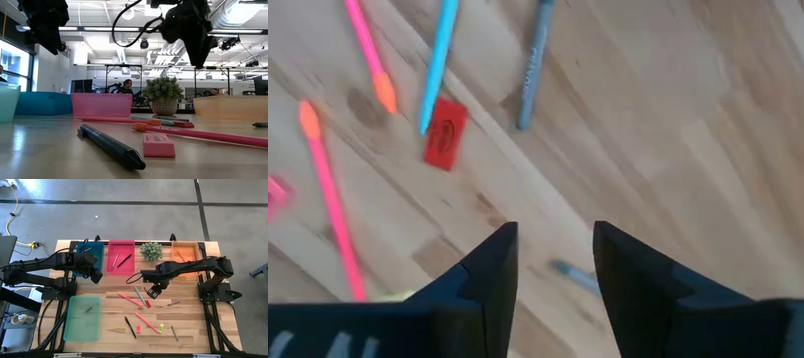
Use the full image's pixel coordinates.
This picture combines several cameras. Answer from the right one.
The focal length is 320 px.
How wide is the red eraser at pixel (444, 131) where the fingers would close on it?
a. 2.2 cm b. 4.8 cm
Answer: a
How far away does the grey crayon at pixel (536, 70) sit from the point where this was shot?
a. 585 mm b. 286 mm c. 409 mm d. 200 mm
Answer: d
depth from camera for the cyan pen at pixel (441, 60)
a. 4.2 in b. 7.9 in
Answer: b
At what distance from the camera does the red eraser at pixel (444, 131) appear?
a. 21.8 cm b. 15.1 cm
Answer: a
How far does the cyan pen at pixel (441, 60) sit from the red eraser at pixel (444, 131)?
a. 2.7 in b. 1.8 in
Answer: b
